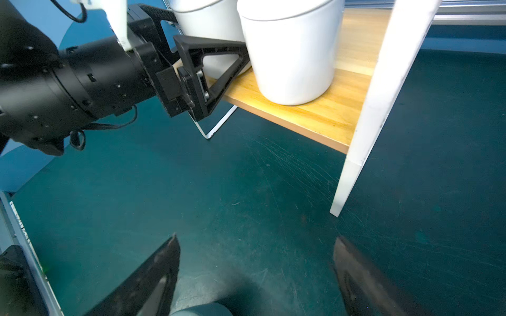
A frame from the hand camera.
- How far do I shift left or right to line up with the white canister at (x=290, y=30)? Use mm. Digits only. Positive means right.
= +24
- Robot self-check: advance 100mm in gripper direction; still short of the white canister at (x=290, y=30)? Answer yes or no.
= No.
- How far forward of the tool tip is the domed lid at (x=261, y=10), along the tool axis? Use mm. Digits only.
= 82
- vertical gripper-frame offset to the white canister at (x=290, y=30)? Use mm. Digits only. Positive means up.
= +102
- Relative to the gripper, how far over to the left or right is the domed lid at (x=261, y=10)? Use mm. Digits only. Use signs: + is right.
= +5
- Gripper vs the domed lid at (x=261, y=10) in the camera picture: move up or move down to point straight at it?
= up
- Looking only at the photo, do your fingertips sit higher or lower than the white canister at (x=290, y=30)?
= Lower.
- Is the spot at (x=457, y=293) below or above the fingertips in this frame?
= Below.
